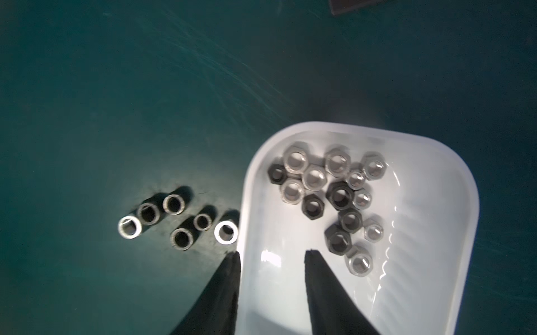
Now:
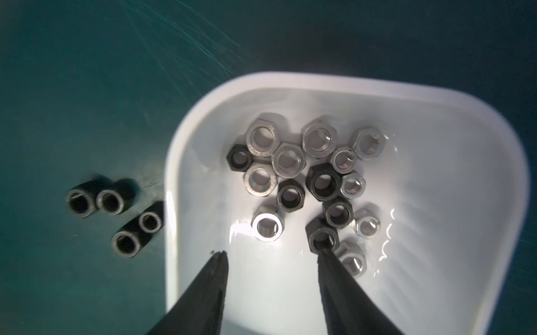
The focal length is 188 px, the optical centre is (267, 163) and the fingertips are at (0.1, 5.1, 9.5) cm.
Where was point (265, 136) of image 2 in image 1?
[295, 158]
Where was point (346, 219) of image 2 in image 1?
[357, 225]
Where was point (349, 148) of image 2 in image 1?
[359, 170]
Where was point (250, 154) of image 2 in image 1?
[285, 171]
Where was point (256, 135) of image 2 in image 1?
[291, 157]
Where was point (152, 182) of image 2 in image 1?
[205, 191]
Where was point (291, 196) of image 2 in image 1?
[313, 208]
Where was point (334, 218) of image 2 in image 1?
[347, 225]
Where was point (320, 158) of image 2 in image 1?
[338, 177]
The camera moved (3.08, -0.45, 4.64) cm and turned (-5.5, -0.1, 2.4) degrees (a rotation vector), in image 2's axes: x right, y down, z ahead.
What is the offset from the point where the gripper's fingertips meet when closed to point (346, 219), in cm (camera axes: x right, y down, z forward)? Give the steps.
Same point in image 1: (357, 225)
Lens distortion: small, but non-square pixels can throw off triangulation
Estimated depth ≈ 14.3 cm
Right of the camera ≈ 6.1 cm
Down from the camera ≈ 3.9 cm
From the fingertips = (right, down, depth) − fingertips = (6.1, 3.9, 14.3) − (0.1, 5.1, 9.5) = (6.0, -1.2, 4.8) cm
Would closing now pinch that exact spot? no
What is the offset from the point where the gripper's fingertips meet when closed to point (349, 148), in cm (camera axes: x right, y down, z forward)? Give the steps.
Same point in image 1: (359, 170)
Lens distortion: small, but non-square pixels can throw off triangulation
Estimated depth ≈ 13.7 cm
Right of the camera = (x − centre x) × depth / focal length = (349 − 267) × 13.7 / 188 = 6.0 cm
Down from the camera = (y − centre y) × depth / focal length = (148 − 163) × 13.7 / 188 = -1.1 cm
From the fingertips = (right, down, depth) − fingertips = (6.0, -1.1, 13.7) − (0.1, 5.1, 9.5) = (5.9, -6.2, 4.2) cm
Would closing now pinch that exact spot? no
